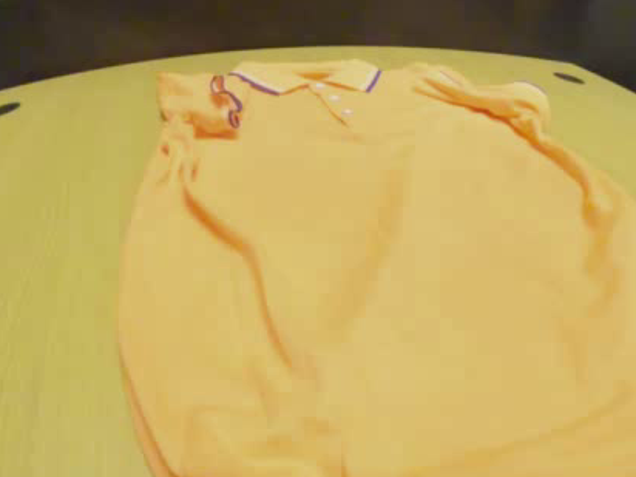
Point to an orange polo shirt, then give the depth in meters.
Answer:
[391, 320], 0.228 meters

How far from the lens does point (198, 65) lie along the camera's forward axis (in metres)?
0.68

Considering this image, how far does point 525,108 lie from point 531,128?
1.43 inches

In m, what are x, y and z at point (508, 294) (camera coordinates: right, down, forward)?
(0.102, 0.030, 0.248)

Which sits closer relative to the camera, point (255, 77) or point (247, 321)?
point (247, 321)

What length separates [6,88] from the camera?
68.0cm

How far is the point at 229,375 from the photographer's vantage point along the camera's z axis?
19.6 cm

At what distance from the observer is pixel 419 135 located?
0.44m

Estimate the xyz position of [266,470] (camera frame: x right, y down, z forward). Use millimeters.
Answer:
(-16, 87, 147)

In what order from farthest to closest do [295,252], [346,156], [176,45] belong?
[176,45]
[346,156]
[295,252]

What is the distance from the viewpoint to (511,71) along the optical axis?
71.1 cm

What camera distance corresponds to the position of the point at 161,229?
0.29 meters

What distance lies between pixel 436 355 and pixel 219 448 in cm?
10.6

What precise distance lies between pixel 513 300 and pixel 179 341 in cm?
17.0

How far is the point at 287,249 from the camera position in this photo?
0.917 feet

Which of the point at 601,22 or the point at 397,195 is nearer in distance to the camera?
the point at 397,195

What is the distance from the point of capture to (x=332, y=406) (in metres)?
0.18

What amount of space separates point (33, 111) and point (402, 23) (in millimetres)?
594
